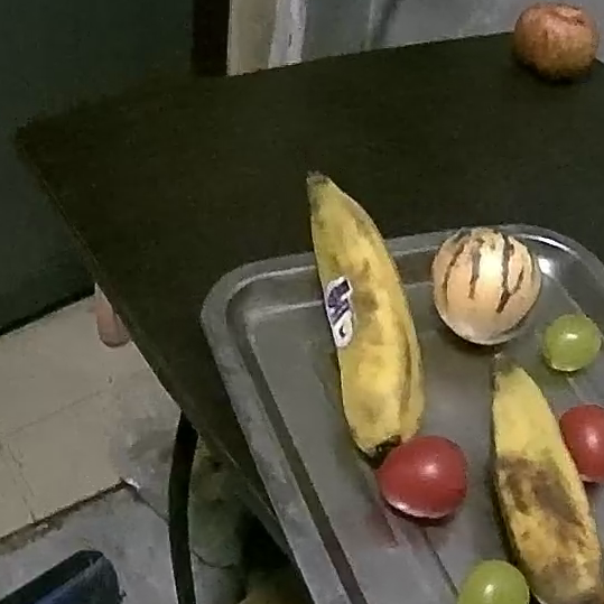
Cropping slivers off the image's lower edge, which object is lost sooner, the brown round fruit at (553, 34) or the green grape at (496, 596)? the green grape
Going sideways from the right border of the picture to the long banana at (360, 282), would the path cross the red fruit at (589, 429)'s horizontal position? yes
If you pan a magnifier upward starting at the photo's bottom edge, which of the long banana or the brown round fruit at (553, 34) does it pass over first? the long banana
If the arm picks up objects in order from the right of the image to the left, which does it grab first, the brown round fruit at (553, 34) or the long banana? the brown round fruit
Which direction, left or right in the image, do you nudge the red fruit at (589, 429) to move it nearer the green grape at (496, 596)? left
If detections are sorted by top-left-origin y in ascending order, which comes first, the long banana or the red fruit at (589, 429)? the long banana
